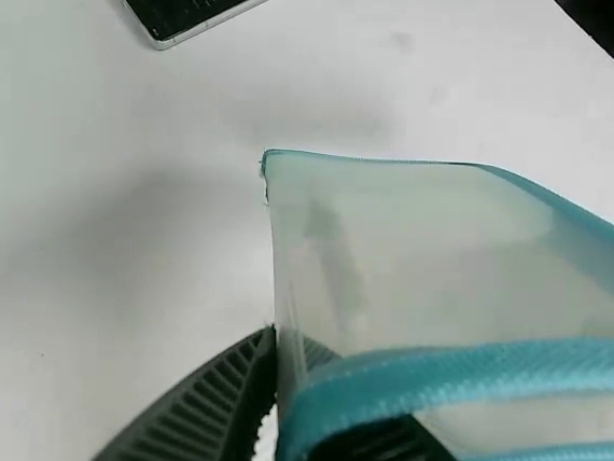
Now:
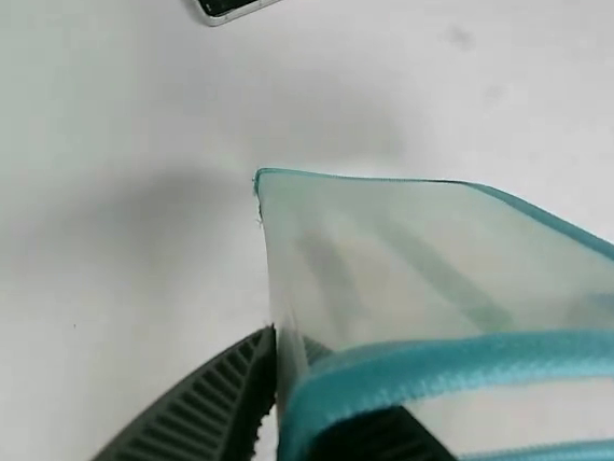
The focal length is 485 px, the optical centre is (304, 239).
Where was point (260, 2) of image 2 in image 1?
[206, 23]
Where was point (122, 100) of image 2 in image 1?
[76, 129]
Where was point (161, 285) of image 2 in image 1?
[129, 308]
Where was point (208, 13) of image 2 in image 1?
[155, 37]
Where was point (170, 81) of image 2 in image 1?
[123, 106]
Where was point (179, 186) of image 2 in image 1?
[140, 209]
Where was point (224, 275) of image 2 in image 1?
[192, 291]
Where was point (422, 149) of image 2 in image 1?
[377, 150]
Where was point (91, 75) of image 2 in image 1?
[43, 108]
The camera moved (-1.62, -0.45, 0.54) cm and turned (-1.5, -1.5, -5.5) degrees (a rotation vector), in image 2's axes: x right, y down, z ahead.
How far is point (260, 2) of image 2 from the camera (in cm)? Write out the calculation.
Same point in image 1: (206, 23)
Lens distortion: small
With the camera's turn undone = (206, 23) rotated by (1.5, 1.5, 5.5) degrees = (240, 1)
Parallax in x = 240 − 260 = -20 px
Pixels from centre = 240 − 304 = -64 px
Depth = (focal length × move right − pixels from centre × move ahead) ÷ parallax = (485 × (-1.62) − (-64) × 0.54) ÷ (-20) = (-785.7 − (-34.56)) ÷ (-20) = -751.14 ÷ (-20) = 37.6 cm
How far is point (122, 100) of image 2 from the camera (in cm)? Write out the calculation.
Same point in image 1: (76, 129)
Lens distortion: small
With the camera's turn undone = (76, 129) rotated by (1.5, 1.5, 5.5) degrees = (102, 96)
Parallax in x = 102 − 122 = -20 px
Pixels from centre = 102 − 304 = -202 px
Depth = (focal length × move right − pixels from centre × move ahead) ÷ parallax = (485 × (-1.62) − (-202) × 0.54) ÷ (-20) = (-785.7 − (-109.08)) ÷ (-20) = -676.62 ÷ (-20) = 33.8 cm
